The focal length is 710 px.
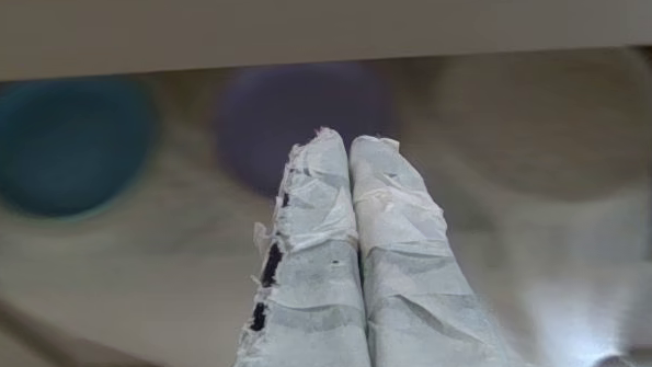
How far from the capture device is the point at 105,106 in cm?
80.9

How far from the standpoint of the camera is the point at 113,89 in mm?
810

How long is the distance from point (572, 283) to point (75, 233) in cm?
54.6

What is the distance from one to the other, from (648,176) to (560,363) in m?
0.245

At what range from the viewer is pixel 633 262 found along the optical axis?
79.9 cm

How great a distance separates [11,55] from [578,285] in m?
0.635

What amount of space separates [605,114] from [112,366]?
81.9 cm

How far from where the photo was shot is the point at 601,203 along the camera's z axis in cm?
76.8

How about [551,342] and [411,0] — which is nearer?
[411,0]

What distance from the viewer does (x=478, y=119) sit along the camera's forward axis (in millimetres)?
807

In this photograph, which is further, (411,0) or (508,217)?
(508,217)

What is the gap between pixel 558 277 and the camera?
0.794 metres

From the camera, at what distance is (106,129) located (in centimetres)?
80.0

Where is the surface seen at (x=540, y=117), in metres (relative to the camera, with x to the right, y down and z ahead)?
(0.238, -0.073, 0.808)

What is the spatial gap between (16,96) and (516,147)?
56.0cm

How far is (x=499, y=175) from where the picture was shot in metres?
0.779

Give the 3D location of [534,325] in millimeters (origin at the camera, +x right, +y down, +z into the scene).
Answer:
(237, 163, 821)

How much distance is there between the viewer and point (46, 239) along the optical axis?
2.432 ft

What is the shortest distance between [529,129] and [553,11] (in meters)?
0.414

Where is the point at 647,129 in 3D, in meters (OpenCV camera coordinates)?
(0.353, -0.059, 0.805)
